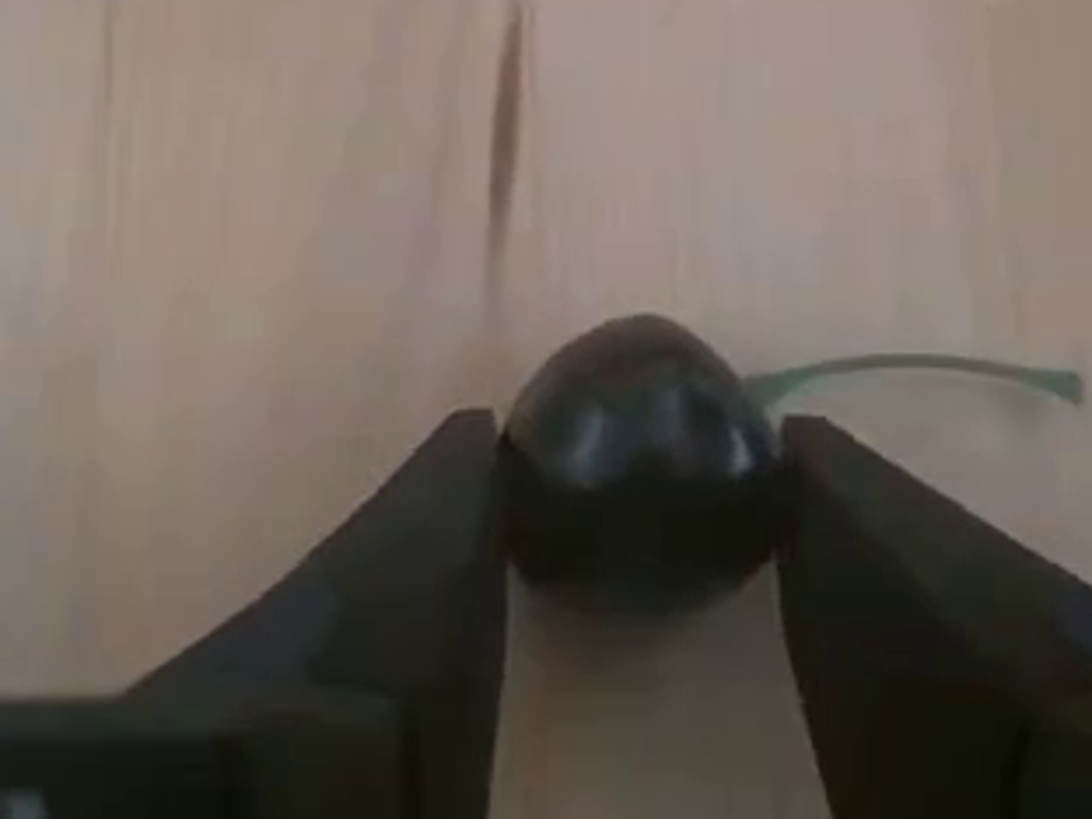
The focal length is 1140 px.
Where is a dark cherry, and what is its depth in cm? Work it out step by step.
Location: (638, 456)
Opposite edges: (502, 465), (778, 465)
Apparent span = 778 - 502 = 276 px
True span ≈ 2.3 cm
Distance from the camera = focal length * true span / apparent span = 1140 * 2.3 / 276 = 9.5 cm
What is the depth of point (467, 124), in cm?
10.7
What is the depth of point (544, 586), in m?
0.095
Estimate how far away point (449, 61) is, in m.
0.109
